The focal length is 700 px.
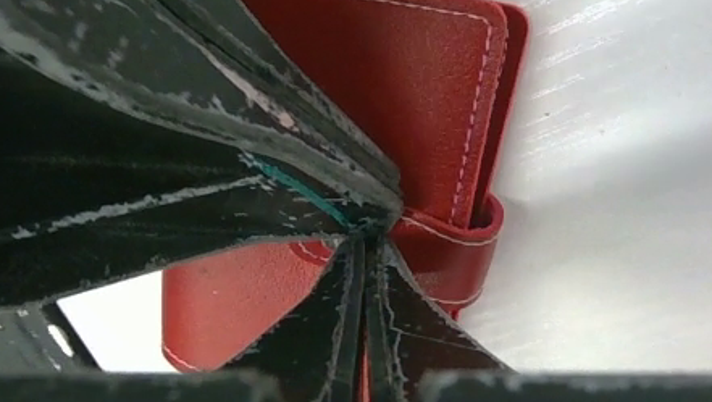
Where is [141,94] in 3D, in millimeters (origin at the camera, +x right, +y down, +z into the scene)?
(-25, -12, 81)

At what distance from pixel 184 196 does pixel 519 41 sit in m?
0.074

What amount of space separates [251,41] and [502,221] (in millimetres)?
80

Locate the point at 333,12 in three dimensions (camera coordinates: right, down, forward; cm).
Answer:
(-0.4, -3.6, 13.0)

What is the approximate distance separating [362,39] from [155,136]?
4.6cm

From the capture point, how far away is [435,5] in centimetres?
12.5

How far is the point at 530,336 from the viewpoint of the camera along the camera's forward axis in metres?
0.172

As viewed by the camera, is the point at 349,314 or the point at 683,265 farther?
the point at 683,265

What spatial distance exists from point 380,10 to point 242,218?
4.6 centimetres

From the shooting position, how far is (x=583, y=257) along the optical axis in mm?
159

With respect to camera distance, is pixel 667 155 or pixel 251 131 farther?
pixel 667 155

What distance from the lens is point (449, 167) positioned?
13.9 centimetres

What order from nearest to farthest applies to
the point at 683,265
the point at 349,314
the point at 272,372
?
1. the point at 272,372
2. the point at 349,314
3. the point at 683,265

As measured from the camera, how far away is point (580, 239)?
0.518 ft

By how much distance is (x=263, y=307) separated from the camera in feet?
0.547

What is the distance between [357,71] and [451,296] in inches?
2.11

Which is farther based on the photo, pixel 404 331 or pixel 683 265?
pixel 683 265

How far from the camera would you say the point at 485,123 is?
0.134m

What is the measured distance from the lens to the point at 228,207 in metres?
0.126

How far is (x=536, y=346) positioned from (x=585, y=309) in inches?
0.63

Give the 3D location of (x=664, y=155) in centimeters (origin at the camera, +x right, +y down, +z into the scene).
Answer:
(6.5, -1.0, 14.5)

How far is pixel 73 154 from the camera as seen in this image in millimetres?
104

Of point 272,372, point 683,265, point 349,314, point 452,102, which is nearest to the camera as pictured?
point 272,372
